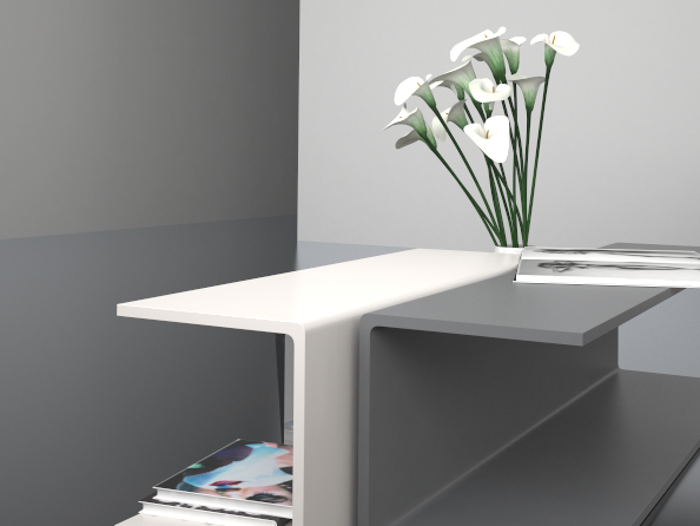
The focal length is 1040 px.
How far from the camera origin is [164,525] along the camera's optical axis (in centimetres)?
146

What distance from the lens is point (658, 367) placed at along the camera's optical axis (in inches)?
102

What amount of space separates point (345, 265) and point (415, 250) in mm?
339

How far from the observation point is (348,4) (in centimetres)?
577

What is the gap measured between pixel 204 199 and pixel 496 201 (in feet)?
17.4

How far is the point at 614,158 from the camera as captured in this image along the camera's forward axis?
16.7ft

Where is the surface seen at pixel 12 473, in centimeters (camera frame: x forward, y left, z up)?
(174, 55, -34)

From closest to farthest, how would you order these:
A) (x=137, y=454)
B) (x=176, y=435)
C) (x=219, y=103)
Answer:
(x=137, y=454) < (x=176, y=435) < (x=219, y=103)

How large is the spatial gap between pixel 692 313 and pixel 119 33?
14.6 feet

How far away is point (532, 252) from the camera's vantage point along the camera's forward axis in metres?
2.02

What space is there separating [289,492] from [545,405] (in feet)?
2.29

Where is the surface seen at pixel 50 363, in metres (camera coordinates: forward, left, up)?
(2.59, 0.73, -0.24)

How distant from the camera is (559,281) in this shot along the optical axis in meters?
1.68

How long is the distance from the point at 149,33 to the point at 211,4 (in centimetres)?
72

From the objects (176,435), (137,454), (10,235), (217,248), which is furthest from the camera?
(10,235)

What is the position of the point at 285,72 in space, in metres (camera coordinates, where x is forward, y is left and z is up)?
(8.30, 0.52, 1.54)

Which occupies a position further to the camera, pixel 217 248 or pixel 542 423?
pixel 217 248

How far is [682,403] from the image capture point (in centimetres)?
215

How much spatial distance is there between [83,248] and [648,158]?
9.63 ft

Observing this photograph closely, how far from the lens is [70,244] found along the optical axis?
18.7 feet

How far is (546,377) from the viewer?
2.02 metres

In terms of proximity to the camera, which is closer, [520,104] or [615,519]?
[615,519]

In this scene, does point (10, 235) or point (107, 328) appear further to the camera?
point (10, 235)
